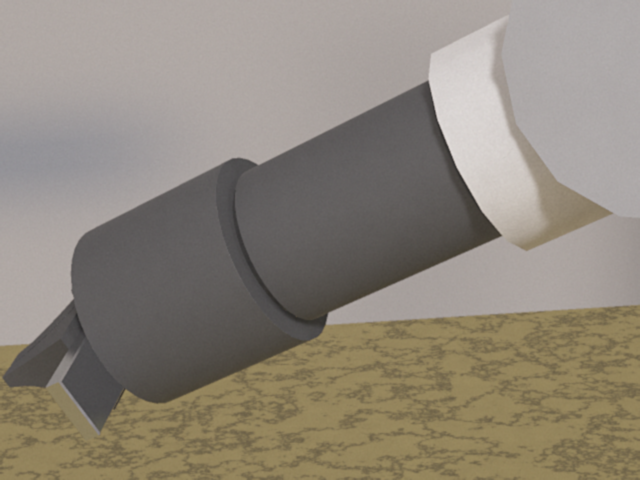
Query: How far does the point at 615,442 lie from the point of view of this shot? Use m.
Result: 3.43
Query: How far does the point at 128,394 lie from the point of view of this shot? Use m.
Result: 3.95
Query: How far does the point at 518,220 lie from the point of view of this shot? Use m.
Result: 0.41
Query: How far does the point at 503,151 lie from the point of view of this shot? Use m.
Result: 0.40
